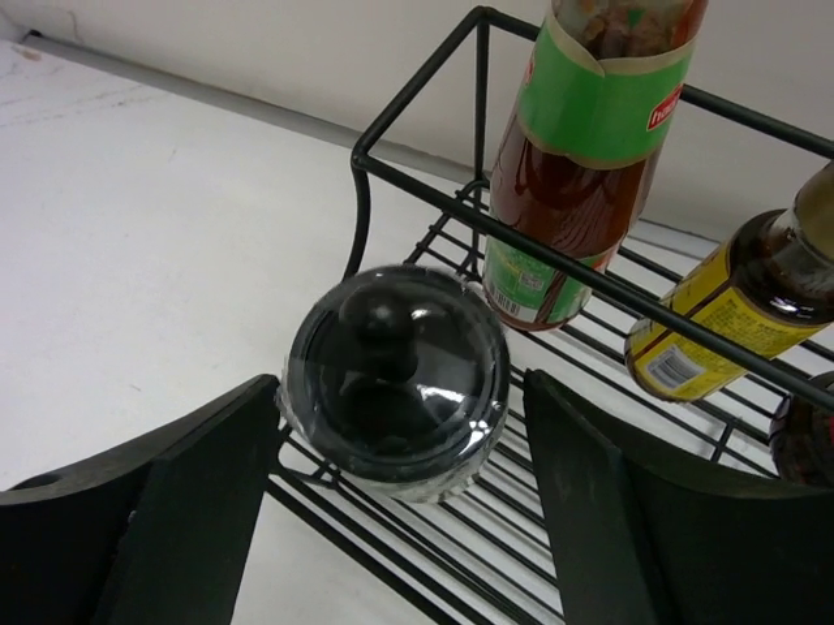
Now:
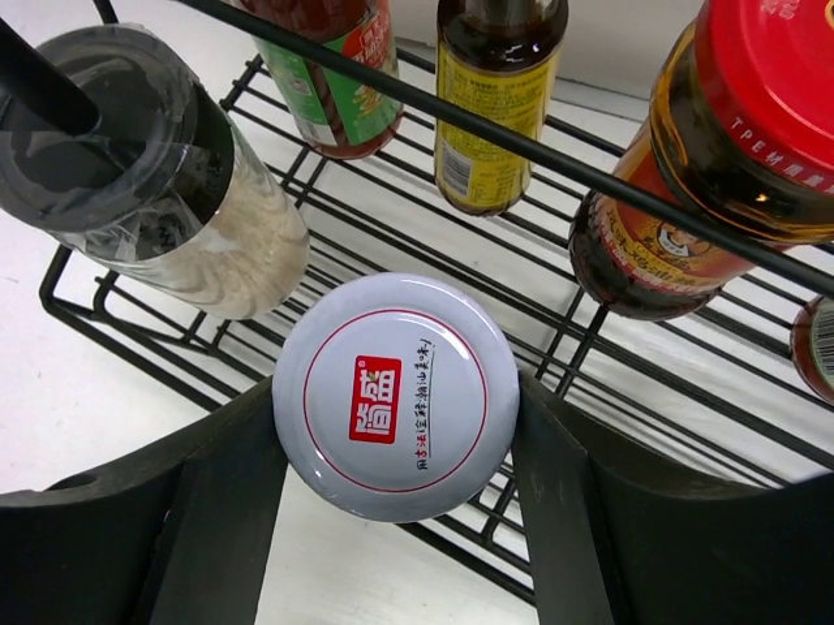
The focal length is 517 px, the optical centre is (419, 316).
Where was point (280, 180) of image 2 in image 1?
hidden
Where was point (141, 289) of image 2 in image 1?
hidden
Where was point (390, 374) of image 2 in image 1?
out of view
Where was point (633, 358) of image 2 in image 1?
hidden
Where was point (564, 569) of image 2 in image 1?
on the gripper
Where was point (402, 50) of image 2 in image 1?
hidden
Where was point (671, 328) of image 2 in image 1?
hidden
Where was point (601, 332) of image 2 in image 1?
hidden
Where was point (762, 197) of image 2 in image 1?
out of view
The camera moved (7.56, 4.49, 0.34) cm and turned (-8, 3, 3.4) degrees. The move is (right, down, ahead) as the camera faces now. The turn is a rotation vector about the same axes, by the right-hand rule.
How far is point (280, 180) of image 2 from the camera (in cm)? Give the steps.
Match in image 1: hidden, so can't triangulate
Estimated depth: about 40.8 cm
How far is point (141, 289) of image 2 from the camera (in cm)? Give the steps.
Match in image 1: hidden, so can't triangulate
Estimated depth: about 39.3 cm
